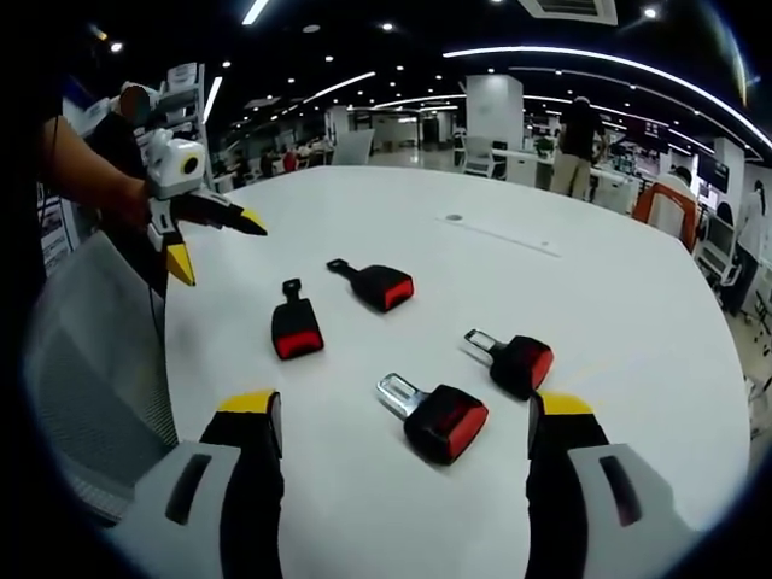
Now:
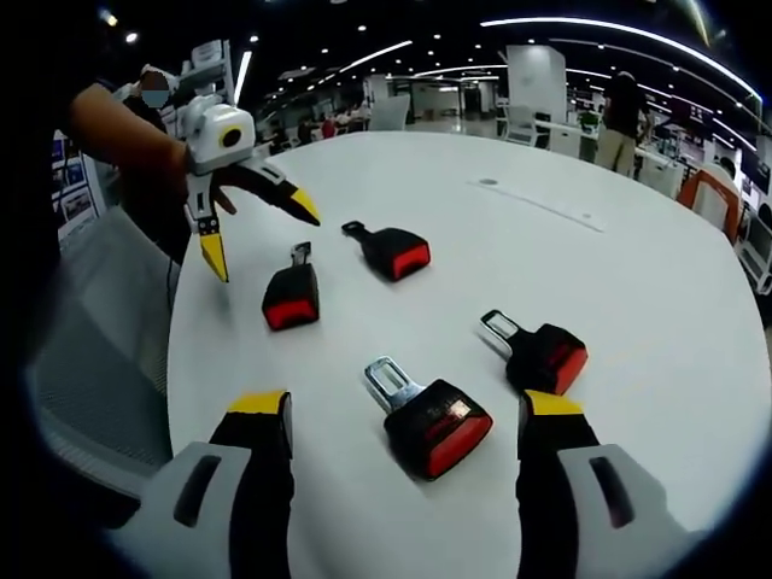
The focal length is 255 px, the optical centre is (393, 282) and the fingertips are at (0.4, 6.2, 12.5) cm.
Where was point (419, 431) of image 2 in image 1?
[431, 427]
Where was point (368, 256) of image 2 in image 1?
[357, 290]
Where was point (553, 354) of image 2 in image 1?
[525, 357]
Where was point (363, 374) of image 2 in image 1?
[376, 389]
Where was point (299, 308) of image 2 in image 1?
[306, 338]
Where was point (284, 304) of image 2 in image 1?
[291, 336]
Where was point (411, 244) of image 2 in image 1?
[398, 279]
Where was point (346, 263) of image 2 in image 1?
[339, 297]
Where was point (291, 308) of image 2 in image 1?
[298, 339]
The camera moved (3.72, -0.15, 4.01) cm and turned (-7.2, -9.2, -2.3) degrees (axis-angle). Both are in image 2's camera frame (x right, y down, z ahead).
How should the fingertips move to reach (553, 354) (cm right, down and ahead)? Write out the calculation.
Match in image 1: (525, 357)
Lens distortion: too large to triangulate
Depth by eye ≈ 14.3 cm
Right of the camera ≈ 10.8 cm
Down from the camera ≈ 4.8 cm
Offset = (right, down, depth) − fingertips = (10.8, 4.8, 14.3) − (0.4, 6.2, 12.5) = (10.4, -1.4, 1.8) cm
Between the fingers? no
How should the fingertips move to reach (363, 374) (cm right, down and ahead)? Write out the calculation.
Match in image 1: (376, 389)
Lens distortion: small
Corrected for the turn = (376, 389) rotated by (7.2, 9.2, 2.3) degrees = (413, 353)
Parallax in x = 413 − 363 = 50 px
Pixels from centre = 413 − 393 = 20 px
Depth = (focal length × move right − pixels from centre × move ahead) / parallax = (255 × 3.72 − 20 × 4.01) / 50 = (948.6 − 80.2) / 50 = 868.4 / 50 = 17.4 cm
Right of the camera ≈ -2.2 cm
Down from the camera ≈ 6.6 cm
Offset = (right, down, depth) − fingertips = (-2.2, 6.6, 17.4) − (0.4, 6.2, 12.5) = (-2.6, 0.4, 4.9) cm
Between the fingers? no
